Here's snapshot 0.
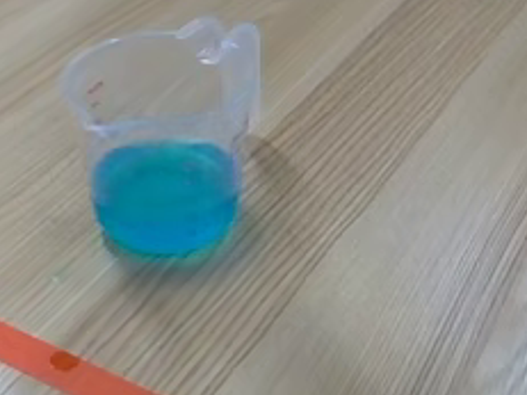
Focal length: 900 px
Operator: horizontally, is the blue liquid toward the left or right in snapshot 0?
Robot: left
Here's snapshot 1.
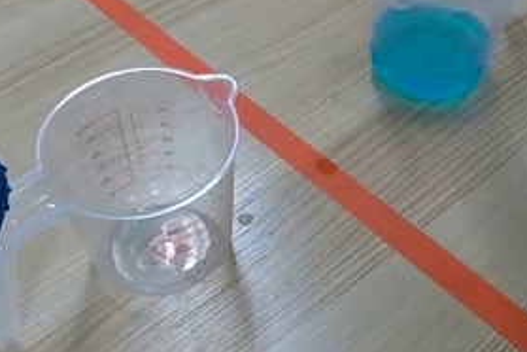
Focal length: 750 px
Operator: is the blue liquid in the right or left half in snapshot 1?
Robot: right
